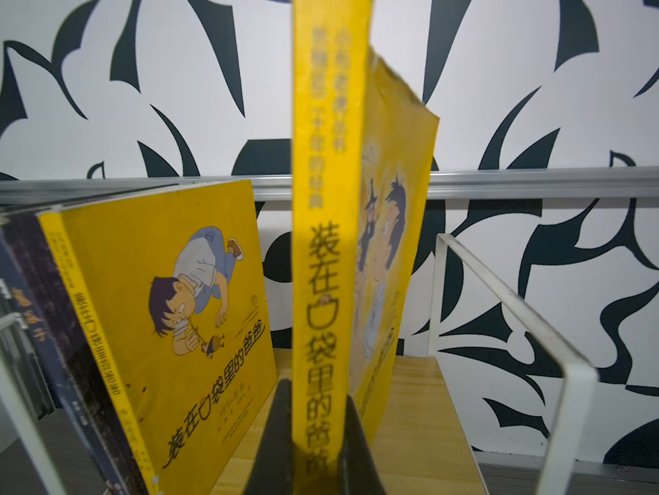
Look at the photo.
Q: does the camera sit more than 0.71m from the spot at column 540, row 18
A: nope
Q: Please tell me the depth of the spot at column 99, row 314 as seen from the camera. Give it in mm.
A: about 143mm
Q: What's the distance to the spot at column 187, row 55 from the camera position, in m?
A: about 0.356m
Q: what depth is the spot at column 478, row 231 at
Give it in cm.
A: about 38.8cm
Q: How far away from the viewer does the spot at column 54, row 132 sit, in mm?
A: about 404mm
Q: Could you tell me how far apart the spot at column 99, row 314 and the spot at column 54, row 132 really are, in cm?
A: about 42.9cm
